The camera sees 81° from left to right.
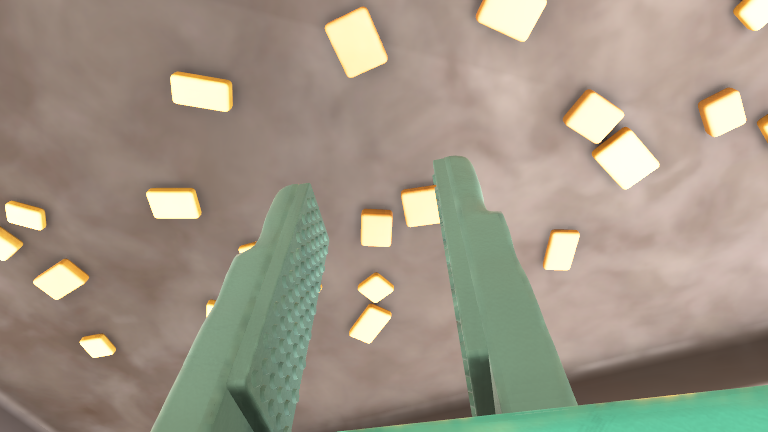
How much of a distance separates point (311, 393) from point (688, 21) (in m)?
0.271

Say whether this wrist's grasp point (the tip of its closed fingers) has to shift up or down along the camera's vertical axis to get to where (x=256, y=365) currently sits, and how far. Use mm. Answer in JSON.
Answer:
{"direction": "down", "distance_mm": 37}

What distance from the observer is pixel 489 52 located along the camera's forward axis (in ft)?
0.556

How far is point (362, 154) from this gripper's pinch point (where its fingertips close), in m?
0.052

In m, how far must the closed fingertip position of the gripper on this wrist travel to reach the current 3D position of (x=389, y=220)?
0.060

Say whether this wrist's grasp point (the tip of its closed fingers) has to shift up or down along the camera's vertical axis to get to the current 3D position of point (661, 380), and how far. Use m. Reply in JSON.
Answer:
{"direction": "down", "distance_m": 0.100}

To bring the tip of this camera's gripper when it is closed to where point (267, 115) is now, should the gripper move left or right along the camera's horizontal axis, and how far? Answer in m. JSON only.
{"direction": "left", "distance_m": 0.047}

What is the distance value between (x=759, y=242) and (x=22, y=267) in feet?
1.212

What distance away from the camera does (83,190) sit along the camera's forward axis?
0.210 metres

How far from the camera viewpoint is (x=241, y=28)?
0.552 ft

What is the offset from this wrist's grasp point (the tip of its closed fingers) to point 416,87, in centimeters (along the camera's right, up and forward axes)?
(1.5, 4.0, 3.2)

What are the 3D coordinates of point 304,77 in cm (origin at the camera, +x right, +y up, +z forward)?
(-3.1, 5.5, 17.7)

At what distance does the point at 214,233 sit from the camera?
0.220 meters

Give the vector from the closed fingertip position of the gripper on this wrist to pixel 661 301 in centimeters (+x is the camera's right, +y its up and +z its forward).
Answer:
(14.6, -5.5, 8.7)

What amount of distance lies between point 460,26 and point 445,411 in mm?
225

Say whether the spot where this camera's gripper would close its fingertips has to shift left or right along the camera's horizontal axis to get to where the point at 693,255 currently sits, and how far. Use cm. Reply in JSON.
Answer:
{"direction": "right", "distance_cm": 15.1}

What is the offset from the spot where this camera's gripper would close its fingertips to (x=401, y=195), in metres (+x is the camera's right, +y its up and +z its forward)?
(0.009, -0.002, 0.054)

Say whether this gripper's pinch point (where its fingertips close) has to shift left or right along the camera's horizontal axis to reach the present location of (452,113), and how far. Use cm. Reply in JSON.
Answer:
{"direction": "right", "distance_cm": 3.0}

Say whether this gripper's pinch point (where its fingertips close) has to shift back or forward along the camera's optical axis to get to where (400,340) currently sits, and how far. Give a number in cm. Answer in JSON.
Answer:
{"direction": "forward", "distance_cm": 11.0}

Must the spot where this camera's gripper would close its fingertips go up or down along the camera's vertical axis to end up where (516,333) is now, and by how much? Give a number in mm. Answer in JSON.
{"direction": "down", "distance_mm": 29}
